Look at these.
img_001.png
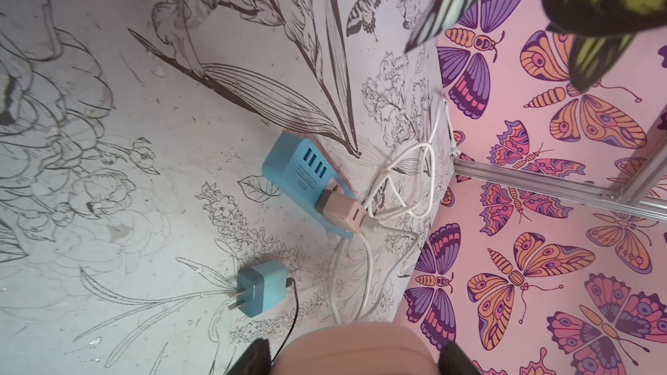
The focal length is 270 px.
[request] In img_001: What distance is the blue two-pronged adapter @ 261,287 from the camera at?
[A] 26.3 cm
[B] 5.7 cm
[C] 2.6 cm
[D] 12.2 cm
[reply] [A] 26.3 cm
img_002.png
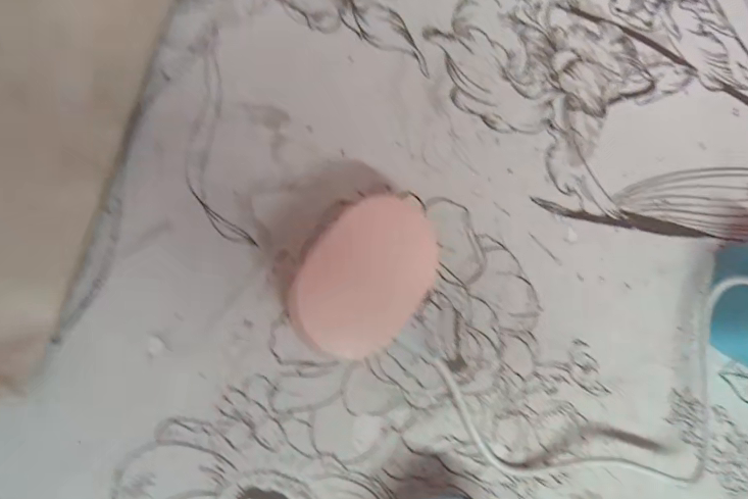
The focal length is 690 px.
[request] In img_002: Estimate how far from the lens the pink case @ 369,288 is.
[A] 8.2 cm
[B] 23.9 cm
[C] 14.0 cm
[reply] [B] 23.9 cm
